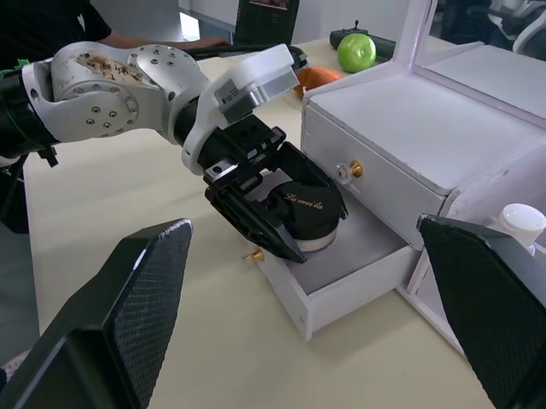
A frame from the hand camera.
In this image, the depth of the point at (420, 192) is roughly 0.216 meters.
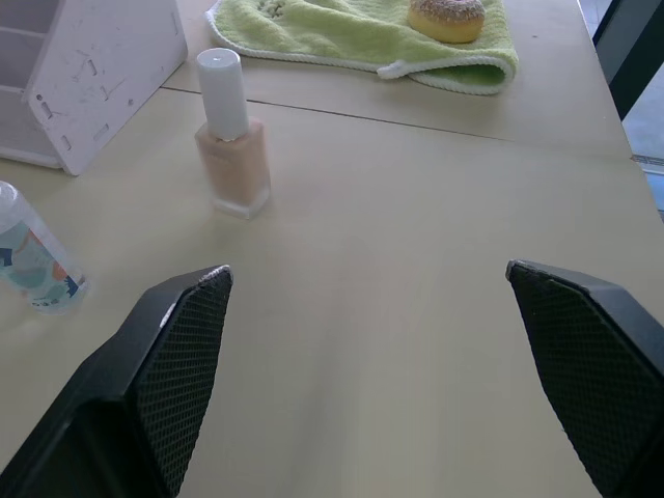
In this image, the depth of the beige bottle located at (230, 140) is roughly 0.242 meters.
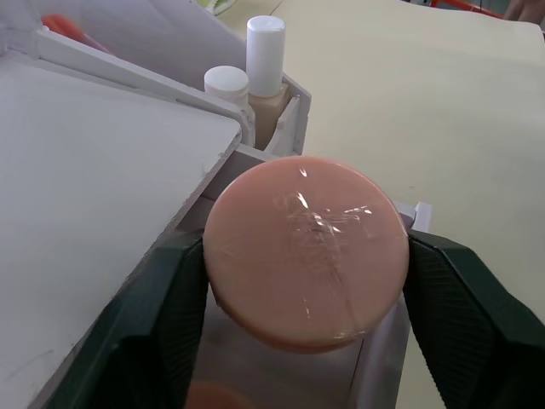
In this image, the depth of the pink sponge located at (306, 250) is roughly 0.087 meters.
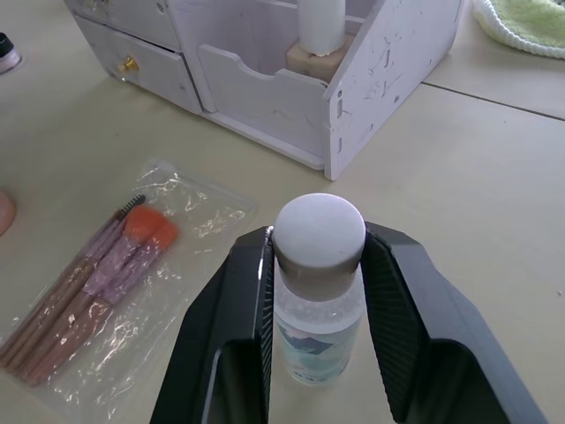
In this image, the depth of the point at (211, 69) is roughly 0.231 meters.
